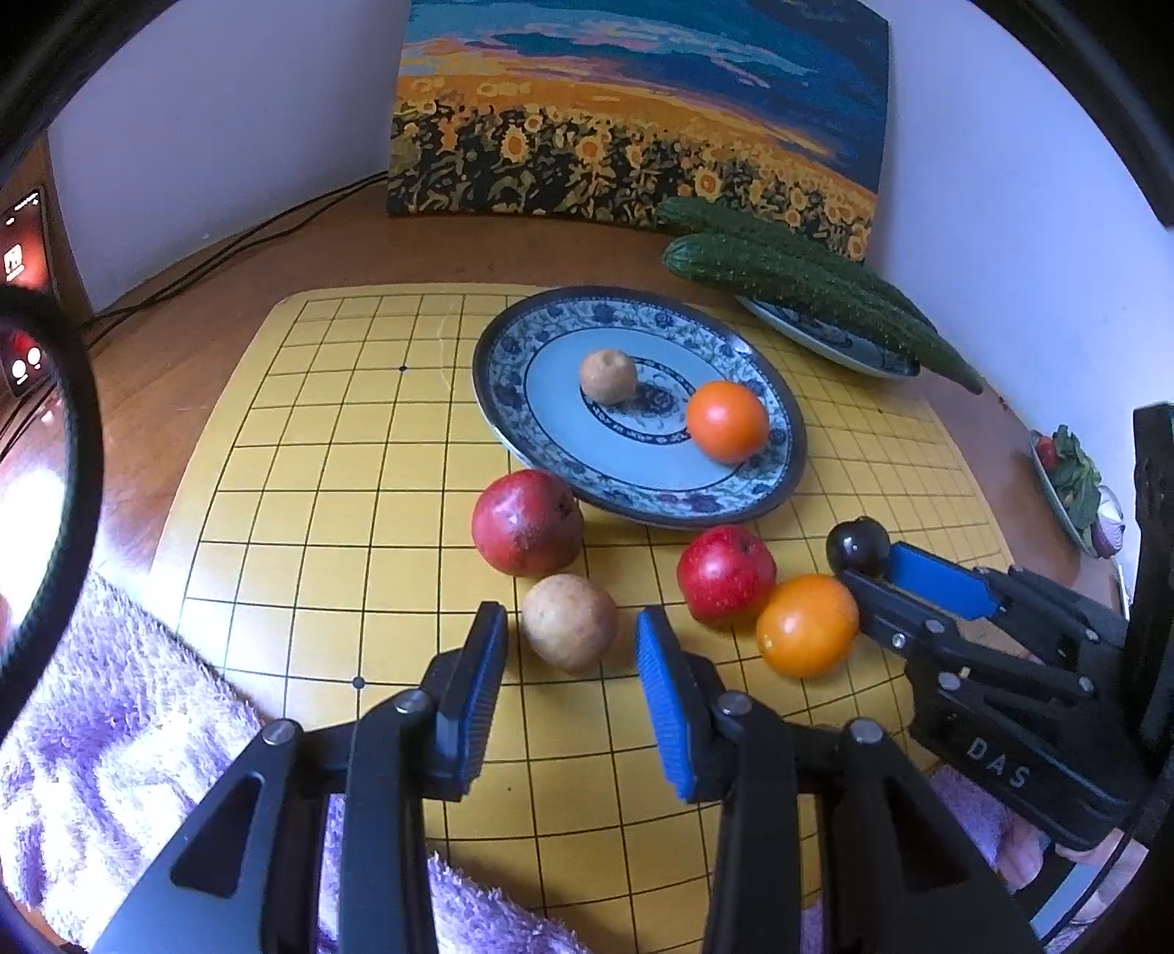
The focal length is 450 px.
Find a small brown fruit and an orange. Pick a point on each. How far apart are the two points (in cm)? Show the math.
Small brown fruit: at (607, 374), depth ≈ 16.6 cm
Orange: at (726, 421), depth ≈ 15.6 cm
Offset in the image plane ≈ 4.7 cm
Depth offset = 16.6 - 15.6 = 1.0 cm
Total distance = √(offset in the image plane² + depth offset²) = √(4.7² + 1.0²) = 4.8 cm
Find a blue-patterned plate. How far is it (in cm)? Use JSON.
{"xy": [505, 412], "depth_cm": 16.4}
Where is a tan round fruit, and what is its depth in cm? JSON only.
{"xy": [569, 624], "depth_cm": 10.9}
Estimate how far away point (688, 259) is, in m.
0.210
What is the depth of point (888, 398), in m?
0.251
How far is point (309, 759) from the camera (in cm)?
6.3
